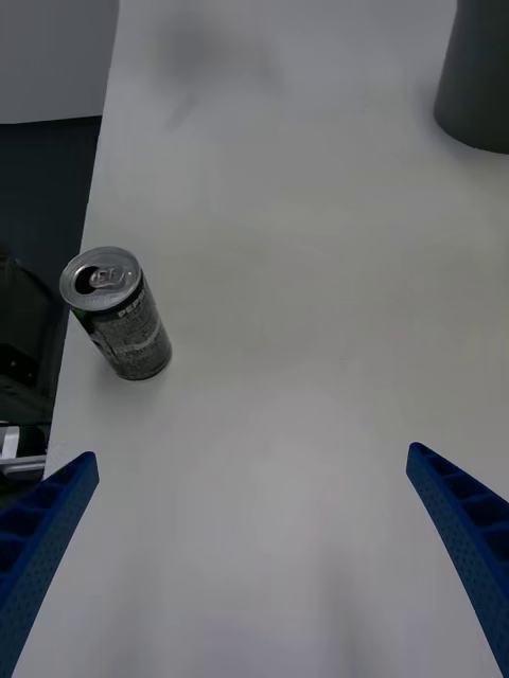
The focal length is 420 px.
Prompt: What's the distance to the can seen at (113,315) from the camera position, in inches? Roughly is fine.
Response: about 10 in

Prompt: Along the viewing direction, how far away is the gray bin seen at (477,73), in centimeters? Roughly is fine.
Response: about 44 cm

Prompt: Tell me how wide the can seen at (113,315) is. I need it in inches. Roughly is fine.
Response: about 2 in

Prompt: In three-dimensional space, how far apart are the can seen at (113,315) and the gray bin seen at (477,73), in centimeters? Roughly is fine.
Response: about 46 cm

